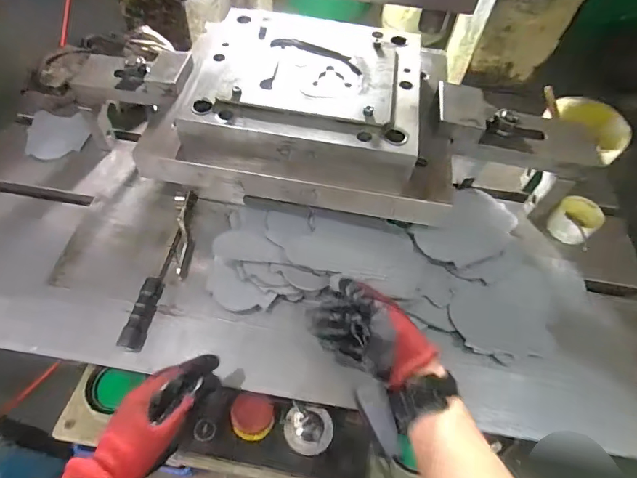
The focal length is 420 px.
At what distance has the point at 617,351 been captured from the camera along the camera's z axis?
60.5cm

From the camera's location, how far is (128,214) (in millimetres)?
684

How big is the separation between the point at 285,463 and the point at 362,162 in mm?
428

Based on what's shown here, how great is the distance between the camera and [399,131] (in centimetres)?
55.5

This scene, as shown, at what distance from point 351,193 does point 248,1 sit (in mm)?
1522

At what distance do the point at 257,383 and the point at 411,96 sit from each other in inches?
18.15

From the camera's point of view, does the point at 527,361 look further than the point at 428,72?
No

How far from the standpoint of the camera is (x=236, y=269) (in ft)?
1.980

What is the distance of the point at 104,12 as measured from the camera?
3.970ft

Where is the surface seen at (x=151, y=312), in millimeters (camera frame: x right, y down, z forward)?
(-238, 105, 593)

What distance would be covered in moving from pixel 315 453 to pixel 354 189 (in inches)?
14.37

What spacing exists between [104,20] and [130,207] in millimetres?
872

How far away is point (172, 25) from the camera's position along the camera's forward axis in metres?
0.935

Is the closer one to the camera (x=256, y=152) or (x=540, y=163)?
(x=256, y=152)

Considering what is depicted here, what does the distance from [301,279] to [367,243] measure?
11.6 centimetres

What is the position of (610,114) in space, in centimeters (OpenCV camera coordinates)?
(49.8, -21.4, 73.1)

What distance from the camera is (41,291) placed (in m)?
0.603

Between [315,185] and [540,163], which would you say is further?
[540,163]

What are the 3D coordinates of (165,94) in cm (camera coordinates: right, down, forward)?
(-24.0, -22.5, 63.6)

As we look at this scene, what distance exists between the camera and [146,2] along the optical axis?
0.890m

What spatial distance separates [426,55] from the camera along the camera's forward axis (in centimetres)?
74.1

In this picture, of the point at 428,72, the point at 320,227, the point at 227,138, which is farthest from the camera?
the point at 428,72

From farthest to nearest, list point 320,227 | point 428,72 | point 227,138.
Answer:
point 428,72
point 320,227
point 227,138
